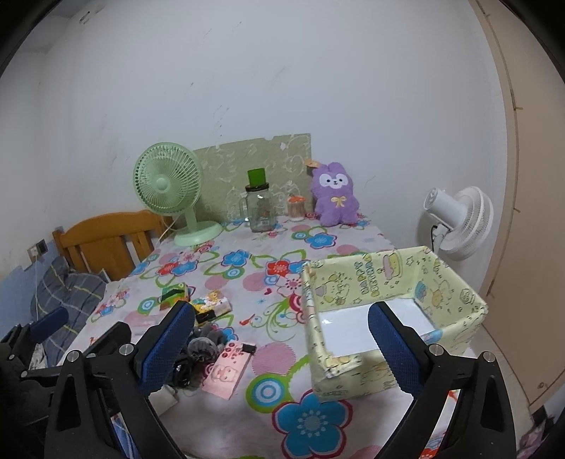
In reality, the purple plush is 132 mm wide.
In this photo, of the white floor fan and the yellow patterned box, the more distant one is the white floor fan.
